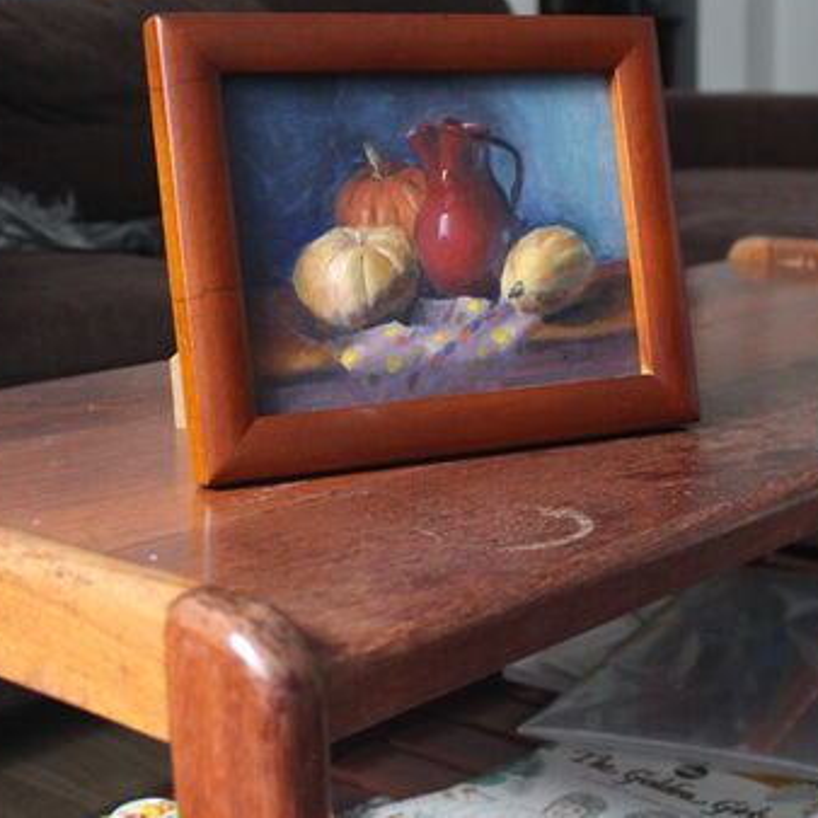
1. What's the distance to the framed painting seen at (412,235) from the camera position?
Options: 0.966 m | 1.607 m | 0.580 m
0.966 m
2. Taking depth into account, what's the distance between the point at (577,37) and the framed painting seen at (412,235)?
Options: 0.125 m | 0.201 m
0.125 m
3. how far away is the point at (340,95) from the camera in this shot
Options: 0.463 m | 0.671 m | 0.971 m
0.971 m
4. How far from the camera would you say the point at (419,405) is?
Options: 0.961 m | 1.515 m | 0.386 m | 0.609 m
0.961 m
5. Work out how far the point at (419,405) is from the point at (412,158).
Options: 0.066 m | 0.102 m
0.102 m
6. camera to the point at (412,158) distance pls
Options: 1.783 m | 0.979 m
0.979 m
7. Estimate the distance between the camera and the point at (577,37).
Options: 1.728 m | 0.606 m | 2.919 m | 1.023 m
1.023 m
